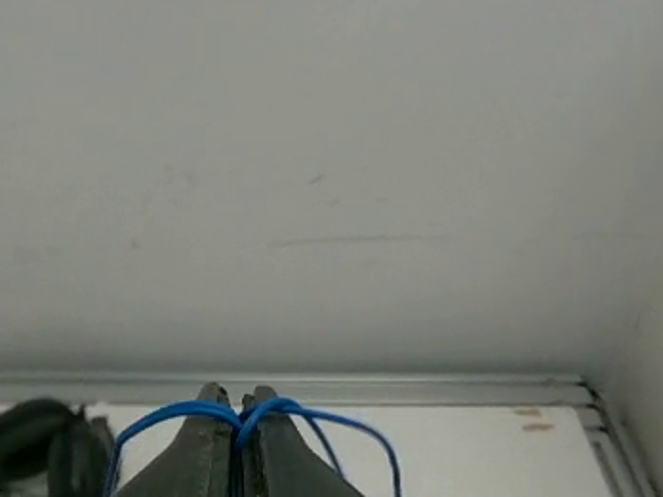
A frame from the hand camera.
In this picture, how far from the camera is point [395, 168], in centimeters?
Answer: 66.1 cm
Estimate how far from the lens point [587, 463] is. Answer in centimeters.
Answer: 71.3 cm
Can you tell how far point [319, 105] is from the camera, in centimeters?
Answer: 61.8 cm
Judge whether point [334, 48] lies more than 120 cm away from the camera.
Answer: nope
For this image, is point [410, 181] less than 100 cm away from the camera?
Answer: yep
